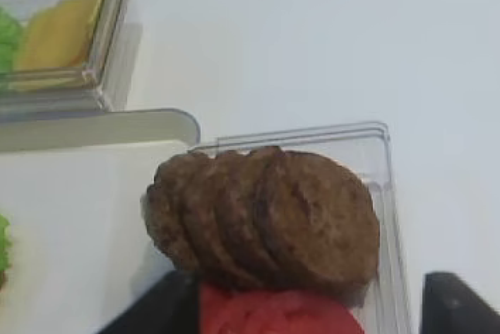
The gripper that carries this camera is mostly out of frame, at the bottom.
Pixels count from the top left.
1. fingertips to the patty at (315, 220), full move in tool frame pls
Right: 0.4 cm, then down: 10.5 cm, then forward: 27.0 cm
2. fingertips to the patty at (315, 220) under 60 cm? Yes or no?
Yes
